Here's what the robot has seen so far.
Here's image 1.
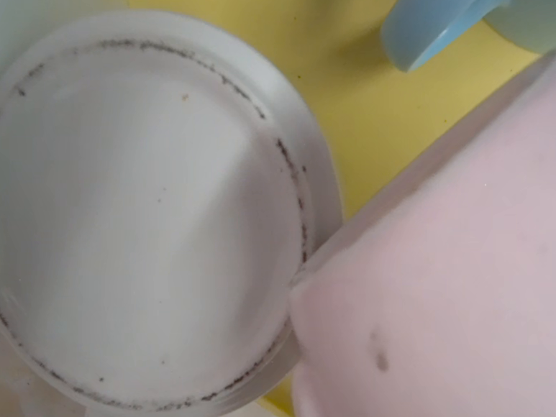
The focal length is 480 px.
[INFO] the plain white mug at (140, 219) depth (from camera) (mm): 101
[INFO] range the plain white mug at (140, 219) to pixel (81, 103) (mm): 23
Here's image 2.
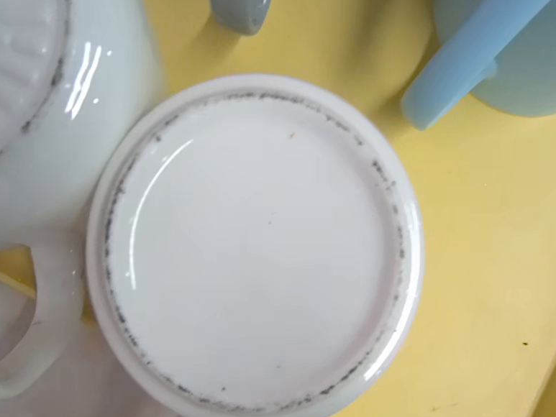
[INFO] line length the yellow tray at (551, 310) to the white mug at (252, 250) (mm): 143
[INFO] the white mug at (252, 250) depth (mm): 114
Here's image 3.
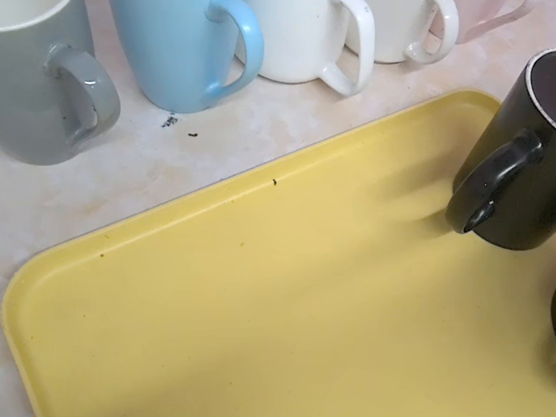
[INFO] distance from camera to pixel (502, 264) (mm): 322
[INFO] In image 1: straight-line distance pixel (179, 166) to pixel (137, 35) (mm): 24
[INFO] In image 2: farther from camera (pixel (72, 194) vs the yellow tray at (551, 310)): yellow tray at (551, 310)
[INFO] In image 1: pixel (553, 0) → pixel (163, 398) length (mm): 135
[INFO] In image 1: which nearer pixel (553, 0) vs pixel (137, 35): pixel (137, 35)
